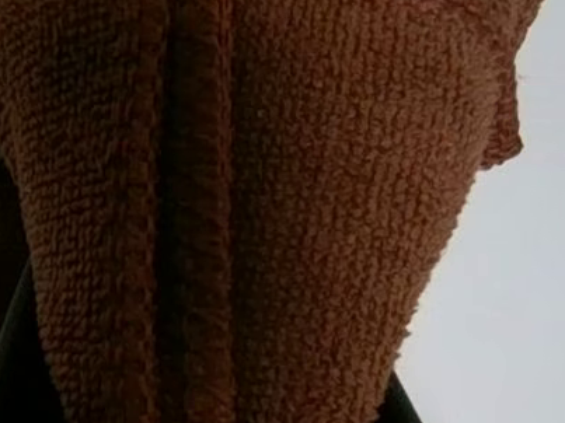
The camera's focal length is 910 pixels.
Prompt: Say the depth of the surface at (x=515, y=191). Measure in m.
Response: ~0.341 metres

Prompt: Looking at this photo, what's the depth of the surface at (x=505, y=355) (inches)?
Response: ~12.3 inches

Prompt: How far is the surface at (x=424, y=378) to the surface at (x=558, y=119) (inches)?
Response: ~4.9 inches

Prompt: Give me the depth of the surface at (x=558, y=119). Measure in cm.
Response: ~36.5 centimetres

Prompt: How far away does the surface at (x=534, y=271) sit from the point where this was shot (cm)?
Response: ~33.3 centimetres

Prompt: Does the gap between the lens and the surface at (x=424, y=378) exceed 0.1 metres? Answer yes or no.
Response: yes

